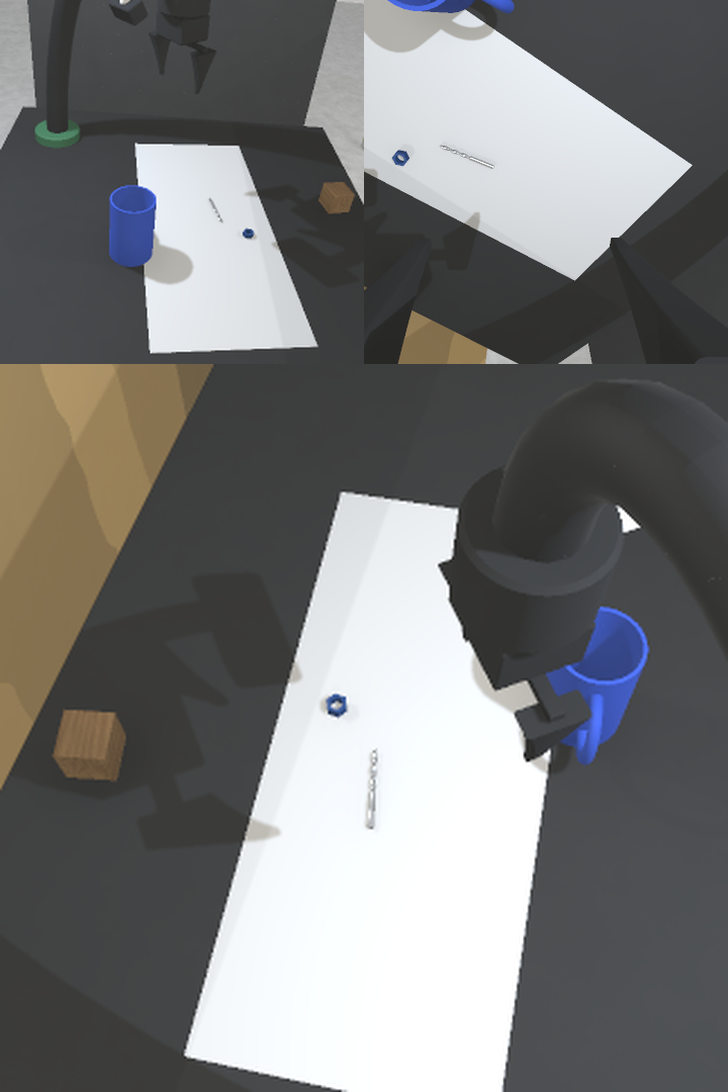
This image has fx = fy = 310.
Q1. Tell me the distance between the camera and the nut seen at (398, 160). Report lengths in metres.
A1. I'd say 0.350 meters.

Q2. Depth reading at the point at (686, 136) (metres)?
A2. I'd estimate 0.364 meters.

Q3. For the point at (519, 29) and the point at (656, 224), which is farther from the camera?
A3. The point at (656, 224) is the more distant one.

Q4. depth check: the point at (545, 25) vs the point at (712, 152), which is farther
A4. The point at (712, 152), I'd say.

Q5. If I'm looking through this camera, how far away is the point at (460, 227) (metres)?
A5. That's 0.406 meters.

